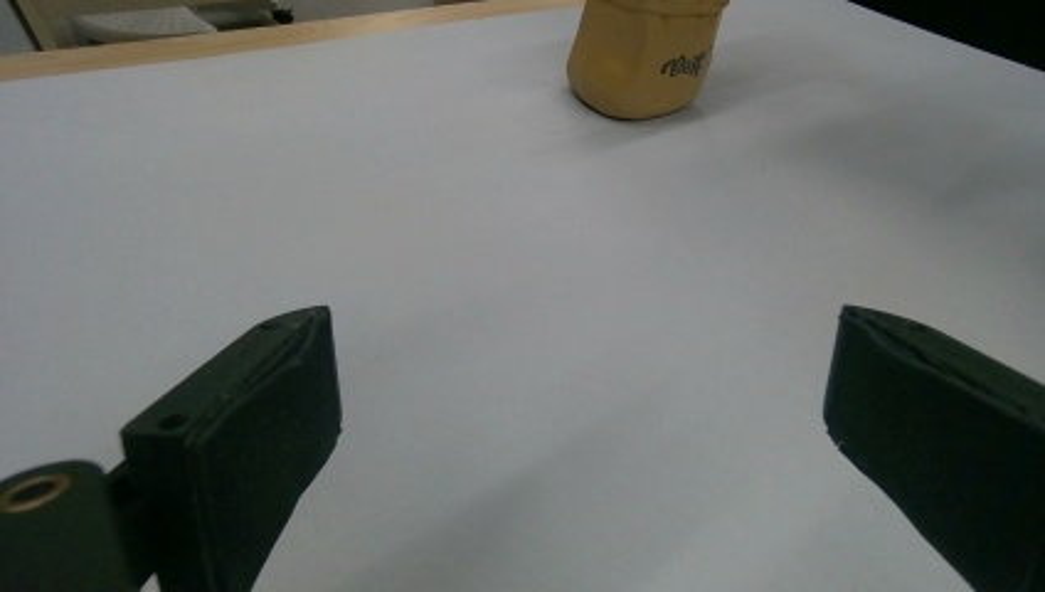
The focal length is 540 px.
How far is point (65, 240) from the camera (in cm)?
20.5
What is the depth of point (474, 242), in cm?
22.6
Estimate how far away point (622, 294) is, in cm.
21.2
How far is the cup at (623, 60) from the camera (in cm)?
31.3
